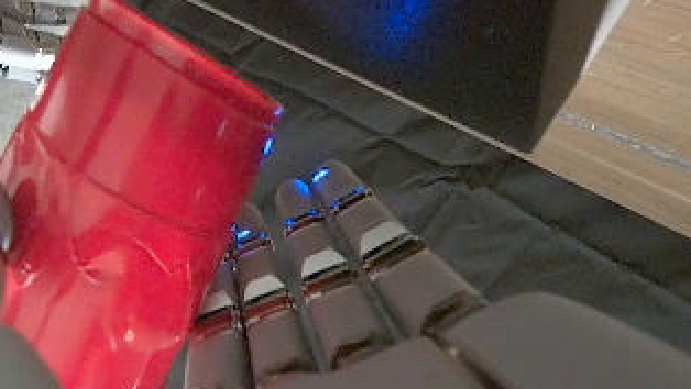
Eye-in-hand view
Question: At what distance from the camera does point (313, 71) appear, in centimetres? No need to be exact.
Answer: 82cm

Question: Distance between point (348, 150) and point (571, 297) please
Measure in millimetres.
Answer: 343mm

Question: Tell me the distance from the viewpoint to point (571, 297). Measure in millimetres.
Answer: 707mm

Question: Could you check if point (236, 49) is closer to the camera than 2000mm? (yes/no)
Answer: Yes

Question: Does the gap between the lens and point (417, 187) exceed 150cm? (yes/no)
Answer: No

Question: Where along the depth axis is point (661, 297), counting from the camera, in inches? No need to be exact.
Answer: 27in

